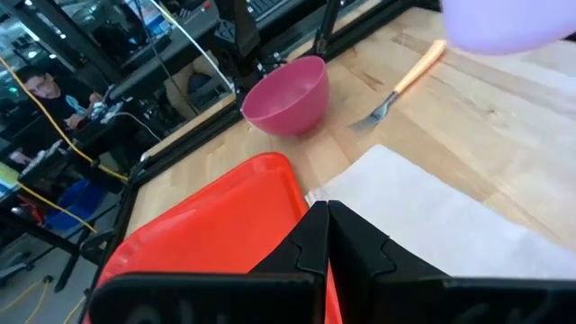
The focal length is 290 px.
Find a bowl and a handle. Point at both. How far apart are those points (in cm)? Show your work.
Bowl: pixel (281, 94), depth ≈ 51.9 cm
Handle: pixel (436, 49), depth ≈ 43.4 cm
Difference across the image ≈ 24.1 cm
Depth difference = 51.9 − 43.4 = 8.5 cm
Total distance = √(difference across the image² + depth difference²) = √(24.1² + 8.5²) = 25.6 cm
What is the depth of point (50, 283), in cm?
251.8
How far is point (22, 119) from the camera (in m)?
2.737
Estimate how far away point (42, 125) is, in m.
1.973
